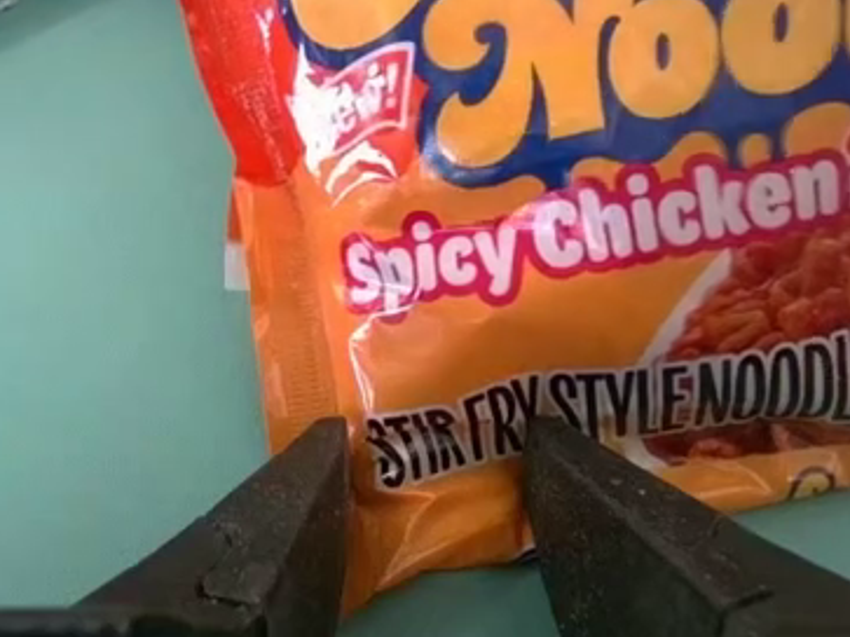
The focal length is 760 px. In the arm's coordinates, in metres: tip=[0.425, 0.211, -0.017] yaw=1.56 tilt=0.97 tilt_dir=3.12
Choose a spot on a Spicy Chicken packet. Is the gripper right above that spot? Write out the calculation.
Spicy Chicken packet: at (645, 200)
Where the gripper would land: (439, 453)
Error right in the image ~ 0.030 m
Error up in the image ~ 0.030 m
Image right, in the arm's axes = (cos(yaw), sin(yaw)) = (cos(1.56), sin(1.56)) = (0.011, 1.000)
Image up, in the arm's axes = (-sin(yaw), cos(yaw)) = (-1.000, 0.011)
Move = error right * image right + error up * image up = 0.030 * (0.011, 1.000) + 0.030 * (-1.000, 0.011) = (-0.030, 0.030) m
New position = tip + move = (0.425, 0.211) + (-0.030, 0.030) = (0.395, 0.241) m
Length of the move = sqrt((-0.030)**2 + 0.030**2) = 0.042 m
Lined up (within 0.02 m)? 0.042 >= 0.02, so no
